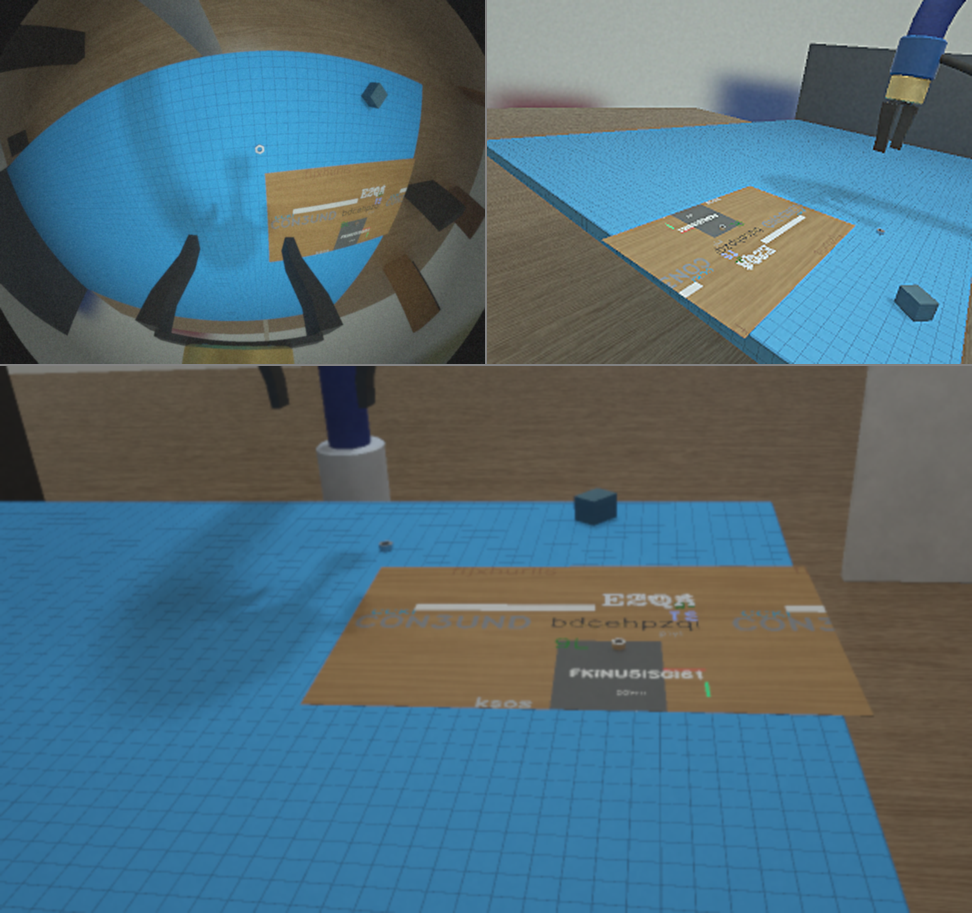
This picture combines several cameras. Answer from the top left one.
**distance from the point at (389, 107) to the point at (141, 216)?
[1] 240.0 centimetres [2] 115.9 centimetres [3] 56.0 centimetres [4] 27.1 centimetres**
3

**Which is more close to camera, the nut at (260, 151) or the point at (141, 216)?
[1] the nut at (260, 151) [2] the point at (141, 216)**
1

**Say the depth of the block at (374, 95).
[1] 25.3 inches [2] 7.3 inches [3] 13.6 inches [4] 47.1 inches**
2

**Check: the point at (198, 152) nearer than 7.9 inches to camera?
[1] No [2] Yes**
1

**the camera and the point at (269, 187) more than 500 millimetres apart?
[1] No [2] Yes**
1

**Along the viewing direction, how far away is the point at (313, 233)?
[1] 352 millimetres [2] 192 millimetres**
1

